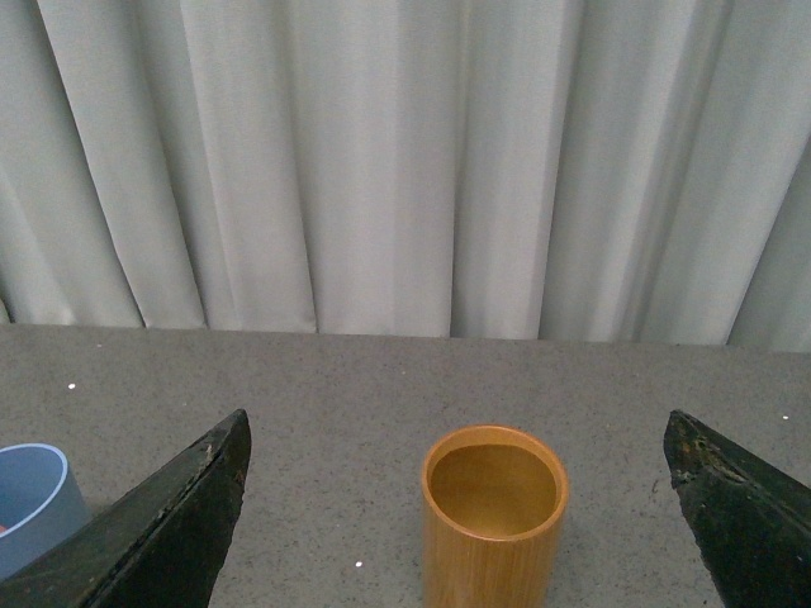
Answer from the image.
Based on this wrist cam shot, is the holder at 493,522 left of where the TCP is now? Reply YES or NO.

NO.

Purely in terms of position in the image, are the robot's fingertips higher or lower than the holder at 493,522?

Higher.

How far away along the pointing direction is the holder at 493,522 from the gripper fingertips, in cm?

Around 14.8 cm.

